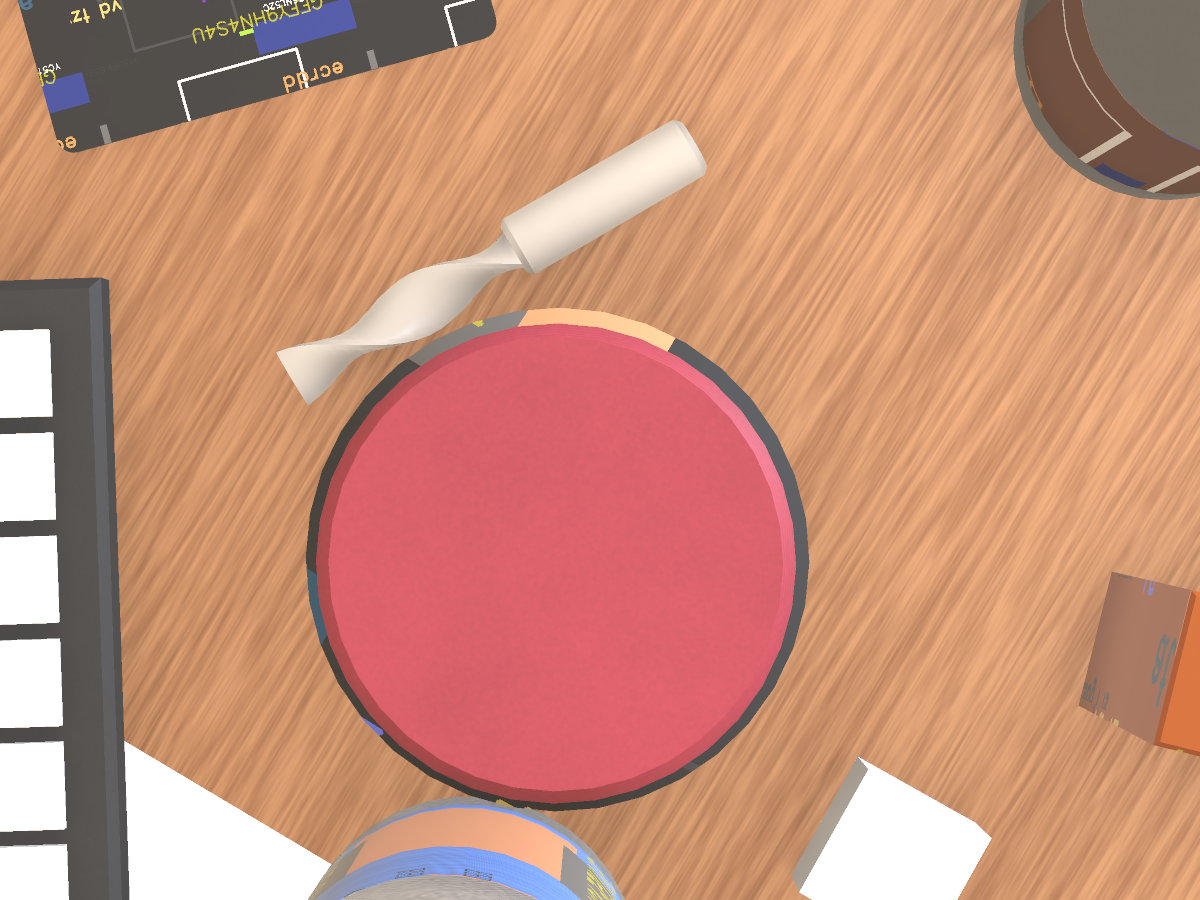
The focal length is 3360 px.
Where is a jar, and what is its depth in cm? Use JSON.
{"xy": [557, 559], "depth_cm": 49.5}
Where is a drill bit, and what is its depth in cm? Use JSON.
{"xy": [515, 248], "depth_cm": 62.4}
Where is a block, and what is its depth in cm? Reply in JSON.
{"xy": [888, 844], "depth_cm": 61.0}
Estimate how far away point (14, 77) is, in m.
0.636
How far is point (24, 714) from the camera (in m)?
0.618
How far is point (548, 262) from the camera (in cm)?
62.7
